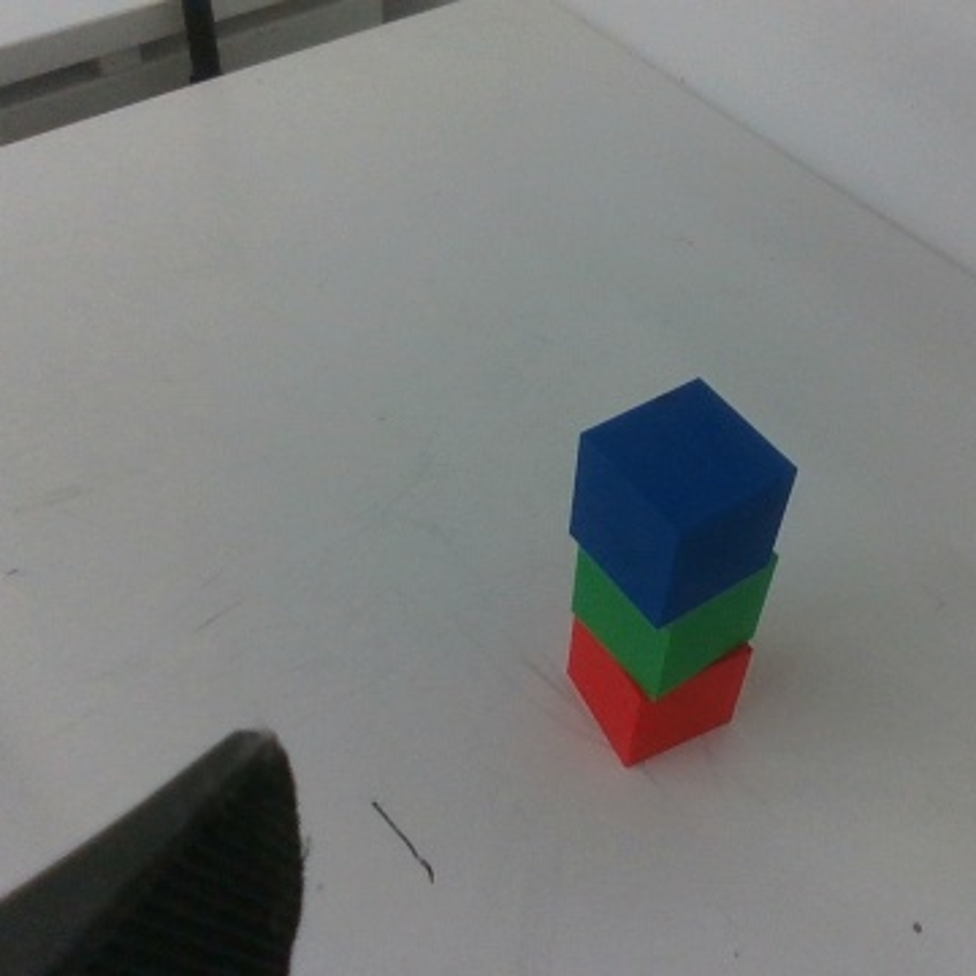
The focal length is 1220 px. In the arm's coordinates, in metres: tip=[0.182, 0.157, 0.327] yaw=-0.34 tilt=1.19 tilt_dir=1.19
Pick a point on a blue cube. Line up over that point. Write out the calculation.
Blue cube: pixel (684, 478)
Going straight down, the gripper lands: below the picture
Gap right in the picture: about 0.033 m
Gap up in the picture: about 0.222 m
Picture right, in the arm's axes = (cos(yaw), sin(yaw)) = (cos(-0.34), sin(-0.34)) = (0.943, -0.333)
Picture up, in the arm's axes = (-sin(yaw), cos(yaw)) = (0.333, 0.943)
Move = gap right * picture right + gap up * picture up = 0.033 * (0.943, -0.333) + 0.222 * (0.333, 0.943) = (0.105, 0.198) m
Goal = tip + move = (0.182, 0.157) + (0.105, 0.198) = (0.287, 0.355) m
Length of the move = sqrt(0.105^2 + 0.198^2) = 0.224 m
Lined up before the move (within 0.02 m)? 0.224 >= 0.02, so no
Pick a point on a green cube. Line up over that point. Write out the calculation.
Green cube: pixel (668, 652)
Going straight down, the gripper lands: below the picture
Gap right in the picture: about 0.038 m
Gap up in the picture: about 0.211 m
Picture right, in the arm's axes = (cos(yaw), sin(yaw)) = (cos(-0.34), sin(-0.34)) = (0.943, -0.333)
Picture up, in the arm's axes = (-sin(yaw), cos(yaw)) = (0.333, 0.943)
Move = gap right * picture right + gap up * picture up = 0.038 * (0.943, -0.333) + 0.211 * (0.333, 0.943) = (0.106, 0.186) m
Goal = tip + move = (0.182, 0.157) + (0.106, 0.186) = (0.288, 0.343) m
Length of the move = sqrt(0.106^2 + 0.186^2) = 0.214 m
Lined up before the move (within 0.02 m)? 0.214 >= 0.02, so no
